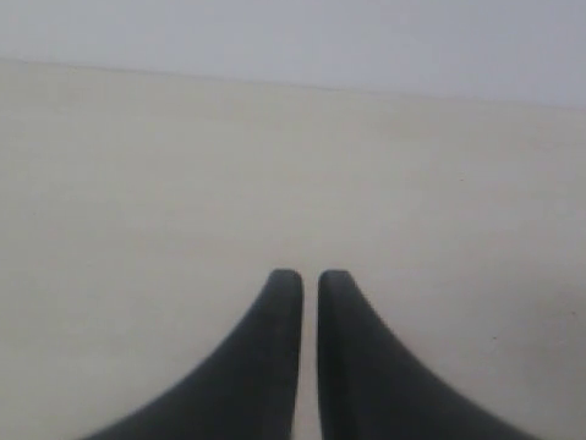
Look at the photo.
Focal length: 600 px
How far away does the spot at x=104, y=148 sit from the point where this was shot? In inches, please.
Depth: 21.3 in.
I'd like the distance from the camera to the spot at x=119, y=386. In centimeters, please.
I'd estimate 34.0 cm.
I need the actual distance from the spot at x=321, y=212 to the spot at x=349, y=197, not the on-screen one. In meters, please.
approx 0.032 m
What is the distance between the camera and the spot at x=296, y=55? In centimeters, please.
Maybe 64.7 cm.
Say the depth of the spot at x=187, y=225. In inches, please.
18.0 in, roughly.
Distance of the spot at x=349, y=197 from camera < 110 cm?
yes
